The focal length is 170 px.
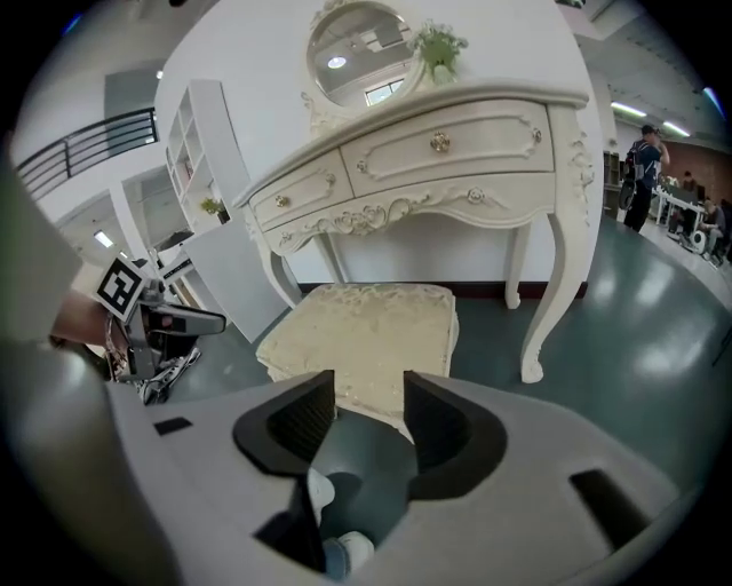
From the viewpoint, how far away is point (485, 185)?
0.226 m

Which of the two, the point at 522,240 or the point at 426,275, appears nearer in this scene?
the point at 522,240

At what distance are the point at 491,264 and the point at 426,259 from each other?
312mm

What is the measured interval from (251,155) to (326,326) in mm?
1232

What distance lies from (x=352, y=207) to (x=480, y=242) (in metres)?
0.597

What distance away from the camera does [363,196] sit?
0.355 m

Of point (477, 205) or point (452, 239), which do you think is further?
point (452, 239)

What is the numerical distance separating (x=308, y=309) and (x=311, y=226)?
0.228 meters

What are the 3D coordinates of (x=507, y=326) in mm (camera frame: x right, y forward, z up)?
(594, 612, -166)

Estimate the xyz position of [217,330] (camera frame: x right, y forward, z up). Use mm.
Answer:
(-211, 192, -59)

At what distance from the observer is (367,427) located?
1.592 feet

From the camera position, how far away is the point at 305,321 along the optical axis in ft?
1.072

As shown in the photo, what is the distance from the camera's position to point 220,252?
0.817m

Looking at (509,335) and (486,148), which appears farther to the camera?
(509,335)

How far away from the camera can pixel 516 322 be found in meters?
0.607

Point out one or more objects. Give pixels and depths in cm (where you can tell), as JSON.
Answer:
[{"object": "cream cushion", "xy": [366, 327]}, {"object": "white dressing table", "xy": [435, 150], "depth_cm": 23.5}]

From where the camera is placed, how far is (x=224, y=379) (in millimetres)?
800

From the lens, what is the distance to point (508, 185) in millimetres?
207
